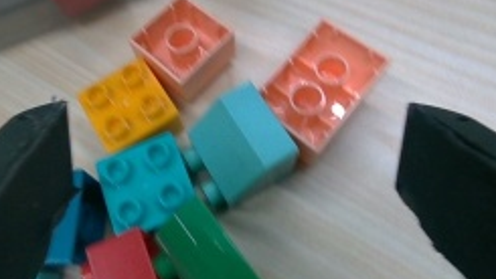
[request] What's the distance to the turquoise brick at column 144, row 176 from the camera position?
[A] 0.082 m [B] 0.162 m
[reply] B
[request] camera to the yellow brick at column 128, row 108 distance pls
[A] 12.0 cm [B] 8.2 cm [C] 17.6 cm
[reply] C
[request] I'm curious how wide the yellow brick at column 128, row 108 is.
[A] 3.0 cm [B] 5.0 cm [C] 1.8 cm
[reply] A
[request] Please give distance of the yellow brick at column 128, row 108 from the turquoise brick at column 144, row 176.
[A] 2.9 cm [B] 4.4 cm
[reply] A
